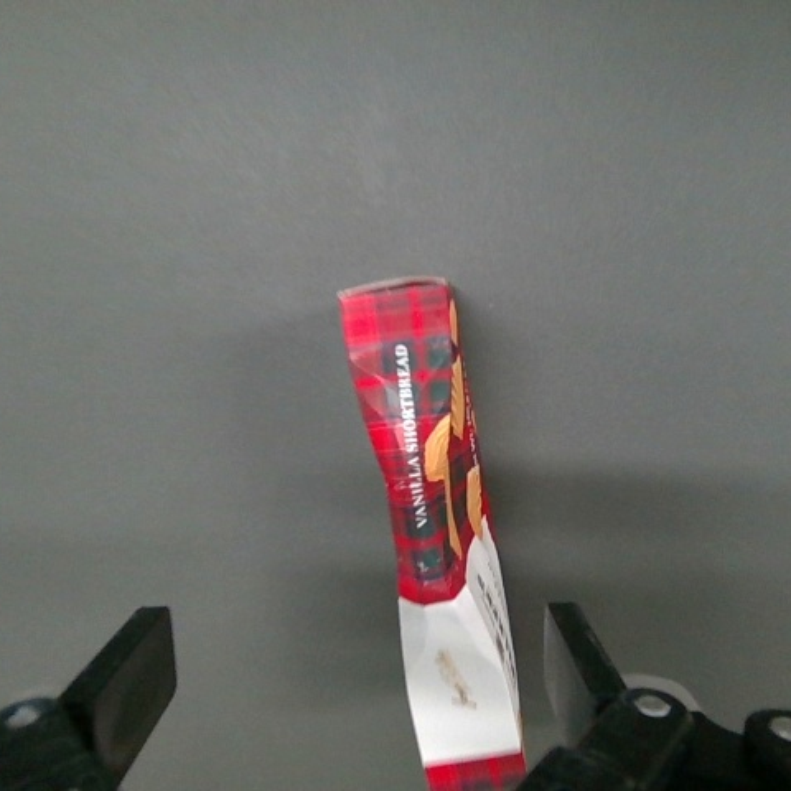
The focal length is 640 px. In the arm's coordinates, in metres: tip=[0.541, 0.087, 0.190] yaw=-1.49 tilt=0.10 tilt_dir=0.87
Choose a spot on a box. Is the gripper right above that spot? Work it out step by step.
Box: pixel (430, 480)
Spot straight below the gripper: (386, 511)
Offset right in the image ≈ 0.018 m
Offset up in the image ≈ 0.013 m
Image right, in the arm's axes = (cos(yaw), sin(yaw)) = (cos(-1.49), sin(-1.49)) = (0.081, -0.997)
Image up, in the arm's axes = (-sin(yaw), cos(yaw)) = (0.997, 0.081)
Move = offset right × image right + offset up × image up = 0.018 × (0.081, -0.997) + 0.013 × (0.997, 0.081) = (0.014, -0.017) m
Target = tip + move = (0.541, 0.087) + (0.014, -0.017) = (0.555, 0.070) m
Distance to move = √(0.014² + (-0.017)²) = 0.022 m
Lined up (within 0.02 m)? 0.022 ≥ 0.02, so no
